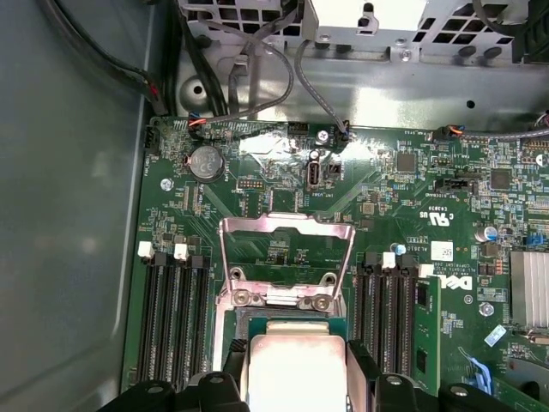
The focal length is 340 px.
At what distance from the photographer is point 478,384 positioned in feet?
0.604

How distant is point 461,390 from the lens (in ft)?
0.335

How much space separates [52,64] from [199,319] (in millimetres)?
144

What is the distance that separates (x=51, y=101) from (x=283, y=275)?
142 mm

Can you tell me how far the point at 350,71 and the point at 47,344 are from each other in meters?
0.227

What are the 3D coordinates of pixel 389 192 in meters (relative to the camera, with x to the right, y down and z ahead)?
(0.071, -0.011, 0.207)

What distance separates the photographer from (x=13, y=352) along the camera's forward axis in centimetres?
11.7

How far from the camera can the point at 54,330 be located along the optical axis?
13.9 cm

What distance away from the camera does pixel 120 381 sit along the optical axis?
0.199 metres

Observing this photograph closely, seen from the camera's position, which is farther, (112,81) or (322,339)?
(112,81)

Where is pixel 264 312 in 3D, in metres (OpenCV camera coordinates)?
(-0.005, 0.058, 0.195)

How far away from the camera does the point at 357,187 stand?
0.681 ft

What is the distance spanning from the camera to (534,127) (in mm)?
211

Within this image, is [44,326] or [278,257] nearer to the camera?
[44,326]

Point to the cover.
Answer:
(287, 225)

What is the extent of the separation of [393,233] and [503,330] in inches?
3.31

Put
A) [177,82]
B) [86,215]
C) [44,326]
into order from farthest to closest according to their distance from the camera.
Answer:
[177,82]
[86,215]
[44,326]

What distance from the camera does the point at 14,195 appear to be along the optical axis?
113mm
